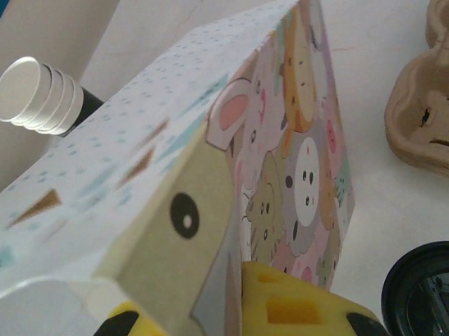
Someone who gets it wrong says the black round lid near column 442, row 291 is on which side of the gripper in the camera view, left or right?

left

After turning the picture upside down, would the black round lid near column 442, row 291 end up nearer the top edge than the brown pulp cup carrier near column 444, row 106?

yes

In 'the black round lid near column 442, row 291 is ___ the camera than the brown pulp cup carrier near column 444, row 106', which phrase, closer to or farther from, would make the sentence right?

closer to

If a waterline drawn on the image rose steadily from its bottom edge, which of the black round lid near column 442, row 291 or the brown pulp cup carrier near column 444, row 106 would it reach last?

the brown pulp cup carrier

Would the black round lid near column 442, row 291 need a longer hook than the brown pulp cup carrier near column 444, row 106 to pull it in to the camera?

no

